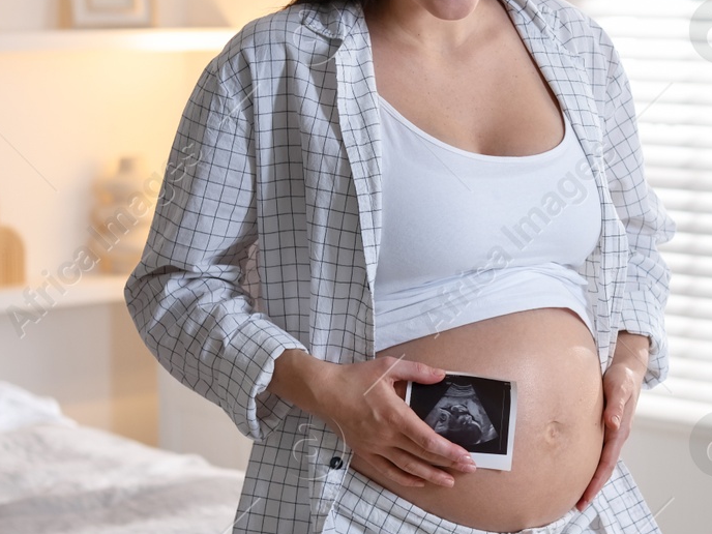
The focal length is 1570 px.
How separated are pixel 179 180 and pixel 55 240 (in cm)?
310

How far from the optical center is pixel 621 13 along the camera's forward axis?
11.8 ft

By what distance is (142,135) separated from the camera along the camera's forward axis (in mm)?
4604

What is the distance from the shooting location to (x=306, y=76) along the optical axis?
140 centimetres

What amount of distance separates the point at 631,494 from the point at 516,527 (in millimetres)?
185

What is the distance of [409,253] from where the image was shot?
1375 millimetres

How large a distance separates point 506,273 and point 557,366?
0.10 metres

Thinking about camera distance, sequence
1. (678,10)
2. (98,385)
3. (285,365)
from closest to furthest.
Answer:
1. (285,365)
2. (678,10)
3. (98,385)

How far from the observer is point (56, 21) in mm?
4392

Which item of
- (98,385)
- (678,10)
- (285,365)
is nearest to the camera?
(285,365)

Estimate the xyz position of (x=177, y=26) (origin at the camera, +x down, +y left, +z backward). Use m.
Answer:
(-0.70, 0.52, -4.67)

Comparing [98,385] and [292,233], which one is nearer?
[292,233]

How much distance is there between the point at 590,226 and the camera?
148 cm

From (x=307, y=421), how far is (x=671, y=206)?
7.47ft

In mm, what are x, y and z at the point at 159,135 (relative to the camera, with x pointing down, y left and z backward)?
(-384, 566, -4650)

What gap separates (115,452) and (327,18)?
5.89 ft

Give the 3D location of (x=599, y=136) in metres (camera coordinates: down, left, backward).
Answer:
(-0.13, -0.24, -1.52)

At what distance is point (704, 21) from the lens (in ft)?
11.2

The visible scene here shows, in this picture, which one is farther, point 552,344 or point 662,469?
point 662,469

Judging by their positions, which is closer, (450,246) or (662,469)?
(450,246)

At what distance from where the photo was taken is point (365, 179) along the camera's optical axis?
136 centimetres

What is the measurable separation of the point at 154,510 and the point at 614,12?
1.63m

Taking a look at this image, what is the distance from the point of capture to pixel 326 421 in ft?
4.49
